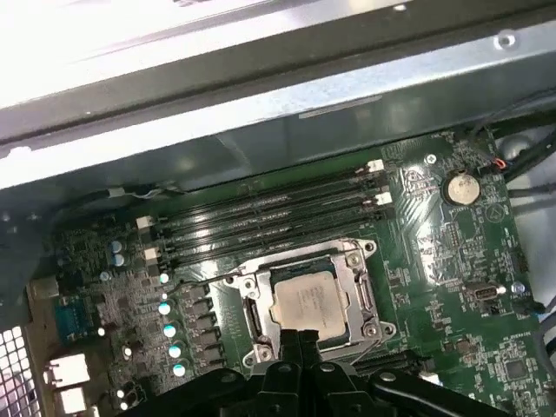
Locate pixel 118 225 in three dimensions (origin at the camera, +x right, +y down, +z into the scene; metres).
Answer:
(-0.106, 0.009, 0.231)

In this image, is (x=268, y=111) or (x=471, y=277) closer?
(x=268, y=111)

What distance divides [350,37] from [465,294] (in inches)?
7.99

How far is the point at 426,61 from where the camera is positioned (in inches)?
3.06

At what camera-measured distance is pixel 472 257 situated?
223 millimetres

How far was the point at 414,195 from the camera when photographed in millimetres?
224

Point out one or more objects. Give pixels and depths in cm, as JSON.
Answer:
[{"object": "lowered cover", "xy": [361, 292], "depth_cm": 21.9}]

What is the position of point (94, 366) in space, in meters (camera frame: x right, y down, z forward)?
(-0.112, 0.095, 0.211)

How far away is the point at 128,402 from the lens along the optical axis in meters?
0.221

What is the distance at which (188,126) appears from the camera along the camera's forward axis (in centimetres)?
8.0

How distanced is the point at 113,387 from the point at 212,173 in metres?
0.163

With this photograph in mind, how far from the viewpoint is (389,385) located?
4.11 inches

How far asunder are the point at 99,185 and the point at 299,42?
0.118 meters

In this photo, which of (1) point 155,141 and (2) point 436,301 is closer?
(1) point 155,141

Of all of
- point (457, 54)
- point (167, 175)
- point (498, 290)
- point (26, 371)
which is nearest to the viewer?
point (457, 54)

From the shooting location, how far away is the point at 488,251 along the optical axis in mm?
222

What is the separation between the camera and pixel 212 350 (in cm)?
22.5

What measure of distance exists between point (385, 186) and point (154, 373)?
19.7cm
